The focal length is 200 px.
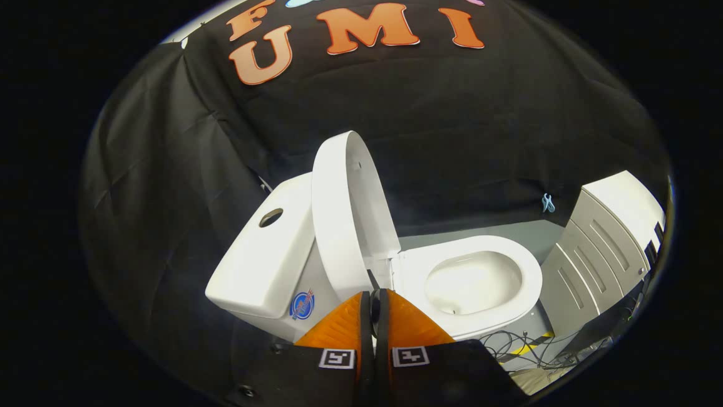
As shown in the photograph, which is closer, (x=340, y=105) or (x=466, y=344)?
(x=466, y=344)

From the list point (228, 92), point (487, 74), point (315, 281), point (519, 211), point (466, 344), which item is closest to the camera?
point (466, 344)

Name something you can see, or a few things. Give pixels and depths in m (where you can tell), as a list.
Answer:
- cistern [263, 254]: 0.237 m
- toilet lid [343, 211]

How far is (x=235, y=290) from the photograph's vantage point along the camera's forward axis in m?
0.191

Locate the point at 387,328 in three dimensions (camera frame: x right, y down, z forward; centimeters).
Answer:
(1.2, 7.3, 8.5)

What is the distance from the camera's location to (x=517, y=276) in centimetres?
39.8

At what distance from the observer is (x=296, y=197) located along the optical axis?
0.370 metres

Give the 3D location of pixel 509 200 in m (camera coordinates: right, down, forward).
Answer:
(0.886, -0.033, 1.005)

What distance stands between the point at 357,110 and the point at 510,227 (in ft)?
3.742

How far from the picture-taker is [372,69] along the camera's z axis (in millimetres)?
656

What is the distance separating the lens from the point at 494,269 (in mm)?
509

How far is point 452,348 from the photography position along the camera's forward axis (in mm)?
58

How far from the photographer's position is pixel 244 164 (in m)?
0.878

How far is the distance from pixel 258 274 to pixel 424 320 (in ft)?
0.640

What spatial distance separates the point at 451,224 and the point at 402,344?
1.217 meters

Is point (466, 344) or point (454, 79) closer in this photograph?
point (466, 344)

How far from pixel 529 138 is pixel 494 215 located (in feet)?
1.926

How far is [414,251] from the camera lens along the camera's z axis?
57.0cm
